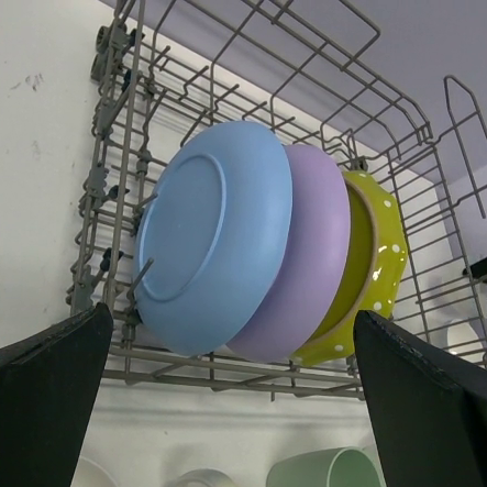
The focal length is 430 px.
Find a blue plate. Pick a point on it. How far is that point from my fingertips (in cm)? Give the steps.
Where the fingertips would meet: pixel (230, 318), depth ≈ 14.9 cm
Blue plate: pixel (213, 230), depth ≈ 30.0 cm
Ahead = object depth − fingertip depth = 30.0 − 14.9 = 15.1 cm
Right of the fingertips ≈ -1.8 cm
Down from the fingertips ≈ -4.3 cm
Straight-line distance = √(ahead² + right² + down²) = √(15.1² + (-1.8)² + (-4.3)²) = 15.8 cm
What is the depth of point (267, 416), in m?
0.501
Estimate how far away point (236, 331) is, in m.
0.294
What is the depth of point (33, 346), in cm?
10.5
